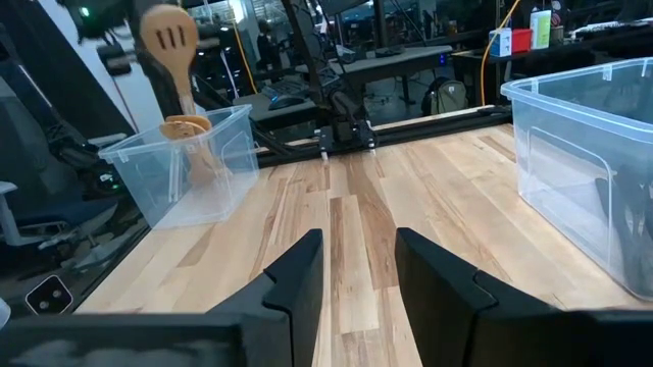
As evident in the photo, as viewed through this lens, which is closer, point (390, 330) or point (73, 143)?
point (390, 330)

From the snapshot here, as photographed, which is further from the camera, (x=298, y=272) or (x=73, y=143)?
(x=73, y=143)

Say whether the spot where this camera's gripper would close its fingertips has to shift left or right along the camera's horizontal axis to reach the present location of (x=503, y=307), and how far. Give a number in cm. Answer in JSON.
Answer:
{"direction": "right", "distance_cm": 2.0}

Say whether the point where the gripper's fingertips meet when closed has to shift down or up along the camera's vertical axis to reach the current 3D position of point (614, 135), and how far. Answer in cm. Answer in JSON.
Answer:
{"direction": "up", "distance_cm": 5.5}

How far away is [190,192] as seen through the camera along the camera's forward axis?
52.2 cm

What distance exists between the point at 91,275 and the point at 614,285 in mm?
607

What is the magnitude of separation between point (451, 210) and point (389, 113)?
3.25m

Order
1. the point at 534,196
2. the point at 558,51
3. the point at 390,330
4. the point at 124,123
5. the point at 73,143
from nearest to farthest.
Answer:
the point at 390,330 → the point at 534,196 → the point at 73,143 → the point at 558,51 → the point at 124,123

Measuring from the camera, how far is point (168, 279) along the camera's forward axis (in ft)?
1.38

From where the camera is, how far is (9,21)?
223.3cm

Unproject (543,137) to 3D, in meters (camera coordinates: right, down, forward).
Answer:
(0.228, -0.050, 0.355)

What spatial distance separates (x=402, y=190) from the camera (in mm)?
531

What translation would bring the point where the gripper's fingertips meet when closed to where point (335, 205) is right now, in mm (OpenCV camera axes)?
(-7, 17, 418)

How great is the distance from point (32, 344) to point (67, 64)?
3.47m

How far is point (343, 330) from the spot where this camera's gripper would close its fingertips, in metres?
0.22

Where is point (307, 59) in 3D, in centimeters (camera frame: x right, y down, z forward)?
(-5.3, -25.6, 68.3)

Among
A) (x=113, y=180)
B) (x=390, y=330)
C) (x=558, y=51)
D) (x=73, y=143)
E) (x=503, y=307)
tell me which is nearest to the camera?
(x=503, y=307)

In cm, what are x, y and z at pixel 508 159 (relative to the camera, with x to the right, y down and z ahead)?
(30.2, -4.0, 56.4)

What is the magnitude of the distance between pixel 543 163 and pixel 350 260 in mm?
247

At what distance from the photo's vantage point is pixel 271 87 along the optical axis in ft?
4.69

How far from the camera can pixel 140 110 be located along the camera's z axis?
3592 millimetres

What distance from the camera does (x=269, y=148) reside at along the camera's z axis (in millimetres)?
763

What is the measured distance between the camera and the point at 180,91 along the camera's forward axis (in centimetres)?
51.9

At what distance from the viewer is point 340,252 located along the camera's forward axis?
408 millimetres

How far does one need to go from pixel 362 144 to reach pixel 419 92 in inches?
128.93

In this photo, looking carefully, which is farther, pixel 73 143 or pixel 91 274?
pixel 73 143
